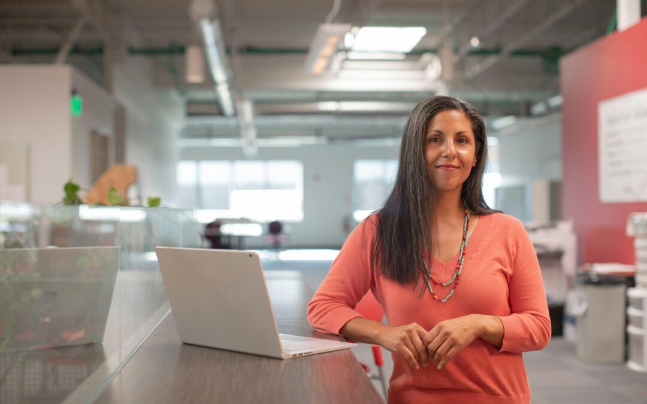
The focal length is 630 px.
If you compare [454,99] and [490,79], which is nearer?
[454,99]

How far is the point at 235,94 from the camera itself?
12.3m

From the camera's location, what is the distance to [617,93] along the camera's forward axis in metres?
6.37

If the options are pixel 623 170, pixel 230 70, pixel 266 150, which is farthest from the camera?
pixel 266 150

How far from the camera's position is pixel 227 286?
156cm

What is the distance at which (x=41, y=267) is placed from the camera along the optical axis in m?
1.42

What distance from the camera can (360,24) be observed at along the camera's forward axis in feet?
27.4

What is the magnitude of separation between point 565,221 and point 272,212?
1469 centimetres

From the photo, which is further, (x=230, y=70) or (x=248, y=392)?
(x=230, y=70)

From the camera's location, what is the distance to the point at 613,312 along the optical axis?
5684 mm

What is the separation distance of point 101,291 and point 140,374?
10.9 inches

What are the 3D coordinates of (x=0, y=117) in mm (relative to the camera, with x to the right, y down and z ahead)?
(-3809, -1003, 7469)

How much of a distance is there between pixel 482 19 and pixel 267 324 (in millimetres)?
9503

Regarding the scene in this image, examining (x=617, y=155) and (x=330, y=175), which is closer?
(x=617, y=155)

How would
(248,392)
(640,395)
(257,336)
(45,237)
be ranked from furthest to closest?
(640,395) > (45,237) > (257,336) > (248,392)

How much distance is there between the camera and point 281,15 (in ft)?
33.2

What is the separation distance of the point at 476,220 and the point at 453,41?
9.92m

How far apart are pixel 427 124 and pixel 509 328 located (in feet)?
1.89

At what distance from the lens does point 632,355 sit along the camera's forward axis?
5.26 metres

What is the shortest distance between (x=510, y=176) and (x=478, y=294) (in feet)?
54.5

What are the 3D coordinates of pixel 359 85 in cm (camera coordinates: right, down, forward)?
(71, -228, 1239)

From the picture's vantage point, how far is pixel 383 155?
70.4 feet

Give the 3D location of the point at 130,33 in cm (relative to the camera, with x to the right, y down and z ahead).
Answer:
(-324, -284, 1066)
